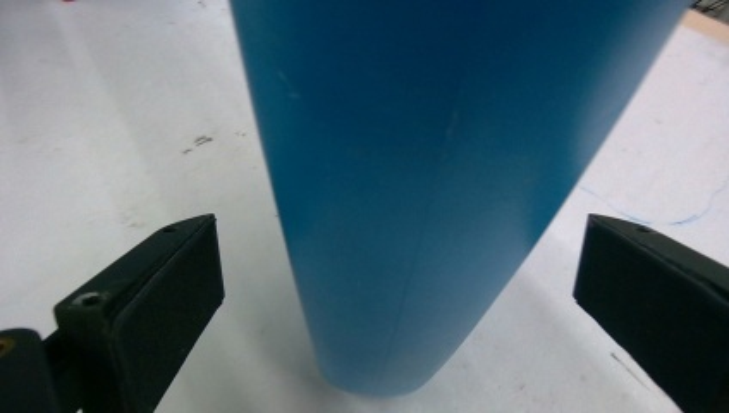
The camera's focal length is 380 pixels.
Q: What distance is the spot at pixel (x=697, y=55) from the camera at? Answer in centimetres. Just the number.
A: 26
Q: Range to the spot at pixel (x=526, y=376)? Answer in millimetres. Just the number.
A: 135
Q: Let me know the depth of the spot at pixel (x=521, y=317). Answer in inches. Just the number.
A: 6
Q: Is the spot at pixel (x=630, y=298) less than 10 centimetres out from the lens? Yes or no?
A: yes
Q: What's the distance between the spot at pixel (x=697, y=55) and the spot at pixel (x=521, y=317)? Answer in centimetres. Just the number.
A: 25
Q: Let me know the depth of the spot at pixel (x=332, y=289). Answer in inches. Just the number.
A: 3
